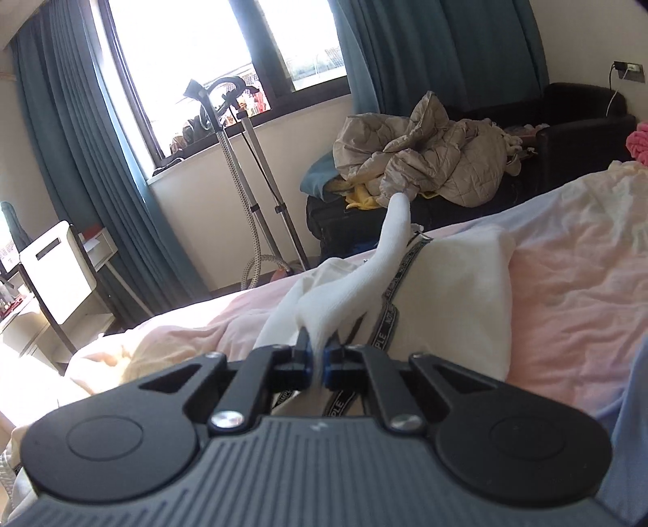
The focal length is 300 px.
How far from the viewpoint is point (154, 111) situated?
1.441 metres

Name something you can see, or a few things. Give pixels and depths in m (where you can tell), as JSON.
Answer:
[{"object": "white chair", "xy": [57, 272], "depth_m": 0.877}, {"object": "pole", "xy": [239, 170], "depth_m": 1.167}, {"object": "pink bed sheet", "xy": [567, 292], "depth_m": 0.271}, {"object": "beige quilted jacket", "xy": [429, 154], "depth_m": 0.943}, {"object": "dark armchair", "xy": [579, 134]}, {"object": "black lettered drawstring", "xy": [391, 300]}]

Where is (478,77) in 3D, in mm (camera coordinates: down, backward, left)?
(-943, -1179, -822)

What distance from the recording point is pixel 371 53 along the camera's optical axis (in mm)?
1107

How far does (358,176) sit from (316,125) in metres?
0.496

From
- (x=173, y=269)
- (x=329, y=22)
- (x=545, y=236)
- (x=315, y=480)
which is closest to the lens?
(x=315, y=480)

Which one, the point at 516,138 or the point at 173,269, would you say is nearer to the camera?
the point at 516,138

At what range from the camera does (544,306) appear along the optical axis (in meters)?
0.273

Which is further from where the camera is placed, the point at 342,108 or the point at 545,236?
the point at 342,108

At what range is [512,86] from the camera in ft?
3.935

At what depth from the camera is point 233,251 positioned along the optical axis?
1.644 meters

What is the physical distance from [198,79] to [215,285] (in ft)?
4.010

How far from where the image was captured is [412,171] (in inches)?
37.11

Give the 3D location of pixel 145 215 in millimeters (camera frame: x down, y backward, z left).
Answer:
(-244, -1422, 923)

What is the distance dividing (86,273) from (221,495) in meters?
1.413

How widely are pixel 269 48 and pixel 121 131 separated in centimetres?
89.3

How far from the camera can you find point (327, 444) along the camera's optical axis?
0.167 feet

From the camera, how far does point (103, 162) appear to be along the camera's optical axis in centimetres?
126.2
